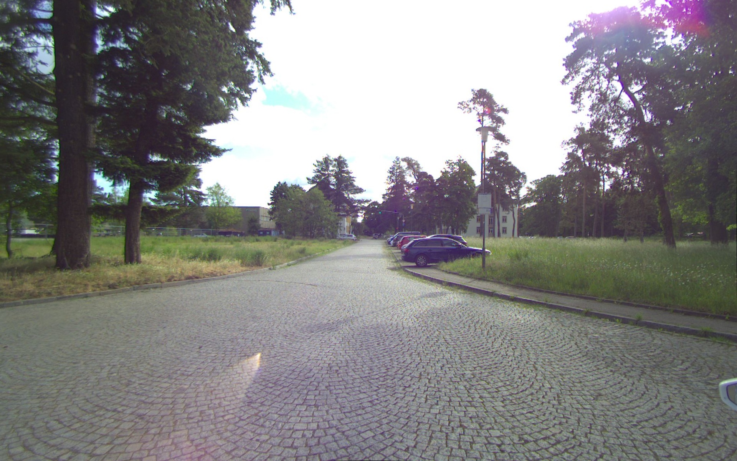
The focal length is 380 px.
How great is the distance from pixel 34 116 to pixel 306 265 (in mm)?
11131

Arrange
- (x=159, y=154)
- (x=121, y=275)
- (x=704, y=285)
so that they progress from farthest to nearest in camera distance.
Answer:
1. (x=159, y=154)
2. (x=121, y=275)
3. (x=704, y=285)

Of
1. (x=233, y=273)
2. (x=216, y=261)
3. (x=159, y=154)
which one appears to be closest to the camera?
(x=159, y=154)

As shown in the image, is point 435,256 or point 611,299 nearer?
point 611,299

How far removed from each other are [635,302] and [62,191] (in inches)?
587

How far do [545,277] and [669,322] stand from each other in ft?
14.0

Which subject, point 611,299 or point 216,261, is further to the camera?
point 216,261

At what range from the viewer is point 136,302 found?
8321mm

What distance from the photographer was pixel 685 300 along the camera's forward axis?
8.06 metres

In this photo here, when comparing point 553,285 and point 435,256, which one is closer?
point 553,285

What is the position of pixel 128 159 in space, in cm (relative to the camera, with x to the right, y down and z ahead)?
(-801, -234, 1244)

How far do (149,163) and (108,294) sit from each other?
5077 millimetres

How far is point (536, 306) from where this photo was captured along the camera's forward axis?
861cm

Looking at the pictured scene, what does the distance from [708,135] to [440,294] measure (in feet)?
47.7

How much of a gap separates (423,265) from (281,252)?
8966mm

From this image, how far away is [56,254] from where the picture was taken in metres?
10.7

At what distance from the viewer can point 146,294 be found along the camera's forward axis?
31.3ft

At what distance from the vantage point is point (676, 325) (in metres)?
6.82

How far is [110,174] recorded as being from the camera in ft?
38.5

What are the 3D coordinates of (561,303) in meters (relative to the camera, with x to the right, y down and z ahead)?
(4.38, 1.54, 8.70)

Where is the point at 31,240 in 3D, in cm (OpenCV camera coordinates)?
(-2696, 57, 2998)

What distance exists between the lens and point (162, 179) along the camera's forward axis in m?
12.1

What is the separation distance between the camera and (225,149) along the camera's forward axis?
13953 millimetres
